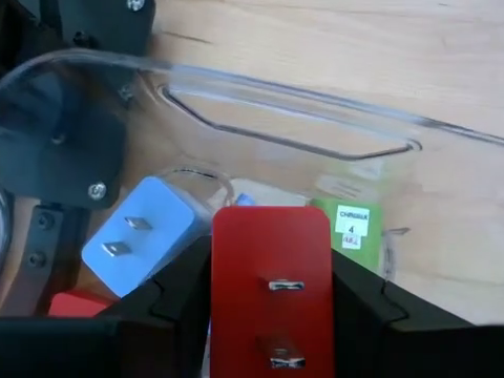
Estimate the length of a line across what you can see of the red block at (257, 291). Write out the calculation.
True span ≈ 2.8 cm
Endpoints: (210, 291), (332, 291)
Span in pixels = 332 − 210 = 122 px
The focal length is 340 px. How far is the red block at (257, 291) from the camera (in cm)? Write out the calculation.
Distance from the camera = focal length × true span / span in pixels = 340 × 2.8 / 122 = 7.8 cm
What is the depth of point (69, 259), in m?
0.183
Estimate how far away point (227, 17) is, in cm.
20.4
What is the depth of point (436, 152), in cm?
18.1
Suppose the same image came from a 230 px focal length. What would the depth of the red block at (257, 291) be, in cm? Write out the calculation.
Distance from the camera = focal length × true span / span in pixels = 230 × 2.8 / 122 = 5.3 cm
